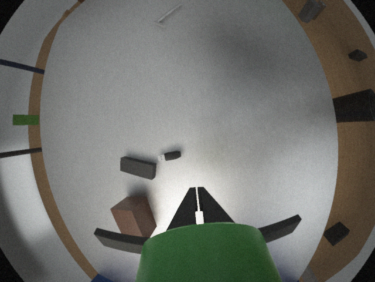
- Is the closest approach of the TCP's axis to the block at 138,167 within 4 cm? Return a boolean.
- false
- The plug: still ahead of the fingertips after they advance 5 cm in the direction they face? Return a boolean.
- true
- Looking down the gripper's axis, how far ahead of the tips is the block at 138,167? I need it in cm. Use a full sentence.
- The fingertips would draw even with the block at 138,167 after a forward move of 8.1 cm.
- Need the left-right offset of the plug wrt the fingertips. I need it in cm. Use a full sentence.
- Compared with the fingertips, the plug sits off to the side by 3.1 cm left.
